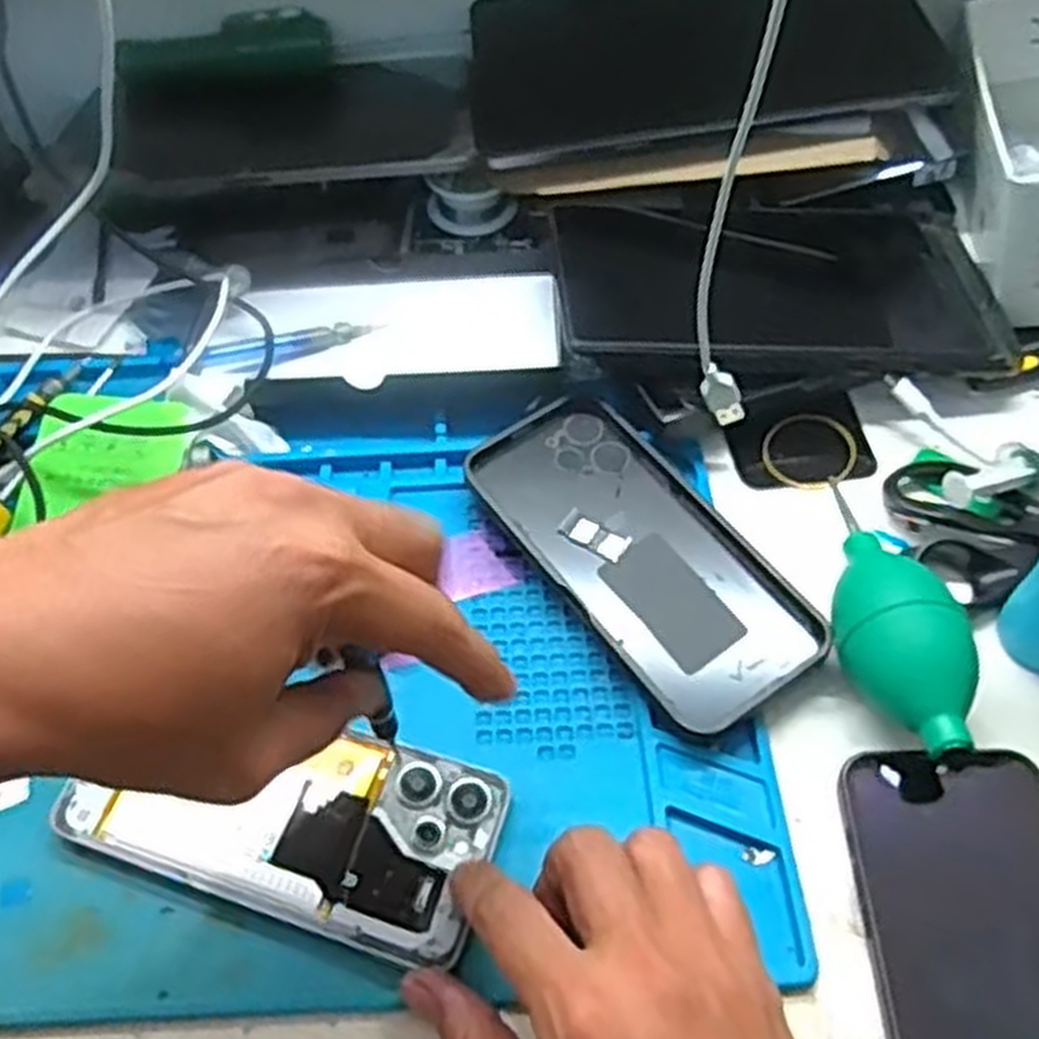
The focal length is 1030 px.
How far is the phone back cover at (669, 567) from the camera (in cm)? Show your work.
Edge pixels: (527, 416), (770, 697)
Physical span ≈ 16.6 cm
Span in the image = √((770 - 527)² + (697 - 416)²) = 371 px
Distance from the camera = focal length × physical span / span in the image = 1030 × 16.6 / 371 = 46.1 cm
